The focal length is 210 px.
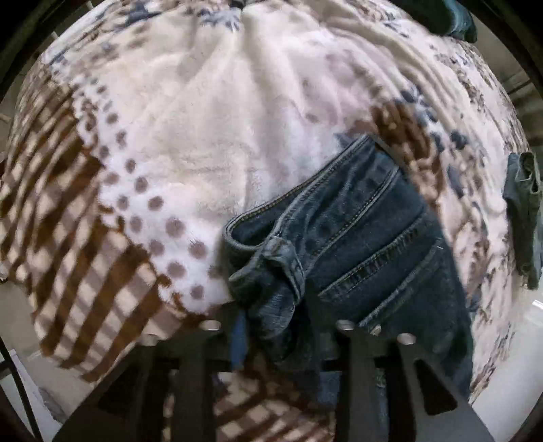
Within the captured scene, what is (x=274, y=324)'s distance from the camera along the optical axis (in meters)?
0.099

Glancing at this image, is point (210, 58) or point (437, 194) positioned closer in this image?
point (210, 58)

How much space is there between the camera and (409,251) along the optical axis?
0.430ft

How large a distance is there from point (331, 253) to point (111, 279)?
14.8 centimetres

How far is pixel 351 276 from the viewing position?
12.7cm

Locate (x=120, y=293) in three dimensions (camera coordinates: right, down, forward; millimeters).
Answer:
(-99, 40, 106)

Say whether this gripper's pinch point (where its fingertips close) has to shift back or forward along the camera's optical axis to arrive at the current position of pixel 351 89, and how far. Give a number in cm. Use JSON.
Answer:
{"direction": "forward", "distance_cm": 2.5}

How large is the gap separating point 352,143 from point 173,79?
0.529 feet

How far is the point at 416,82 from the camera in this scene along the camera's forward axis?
0.177 m

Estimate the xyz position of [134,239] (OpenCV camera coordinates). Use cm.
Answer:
(-8.6, 0.4, 11.1)

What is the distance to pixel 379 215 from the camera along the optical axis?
0.137m

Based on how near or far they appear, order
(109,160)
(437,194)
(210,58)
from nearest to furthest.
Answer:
1. (109,160)
2. (210,58)
3. (437,194)

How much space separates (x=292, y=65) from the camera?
0.475ft

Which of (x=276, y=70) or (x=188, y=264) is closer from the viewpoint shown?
(x=188, y=264)

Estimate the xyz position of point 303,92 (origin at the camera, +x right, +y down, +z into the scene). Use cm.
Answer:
(2.8, -11.8, 14.5)

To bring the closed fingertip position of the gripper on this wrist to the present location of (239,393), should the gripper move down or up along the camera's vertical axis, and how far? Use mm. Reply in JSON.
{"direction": "down", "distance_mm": 91}

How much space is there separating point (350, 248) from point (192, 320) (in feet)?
0.373

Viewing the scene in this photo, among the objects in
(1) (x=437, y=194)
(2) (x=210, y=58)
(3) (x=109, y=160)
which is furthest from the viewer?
(1) (x=437, y=194)

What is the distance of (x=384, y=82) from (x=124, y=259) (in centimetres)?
29.7

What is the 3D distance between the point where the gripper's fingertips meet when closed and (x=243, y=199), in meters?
0.059

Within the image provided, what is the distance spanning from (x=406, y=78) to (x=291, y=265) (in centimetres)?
29.5

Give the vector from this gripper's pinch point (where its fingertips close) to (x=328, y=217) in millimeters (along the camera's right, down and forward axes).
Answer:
(38, -45, 3)

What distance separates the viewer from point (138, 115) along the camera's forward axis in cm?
12.0

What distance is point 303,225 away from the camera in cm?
12.6

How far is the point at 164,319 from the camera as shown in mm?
112

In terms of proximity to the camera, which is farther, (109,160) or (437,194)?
(437,194)

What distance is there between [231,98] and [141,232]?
11.7 centimetres
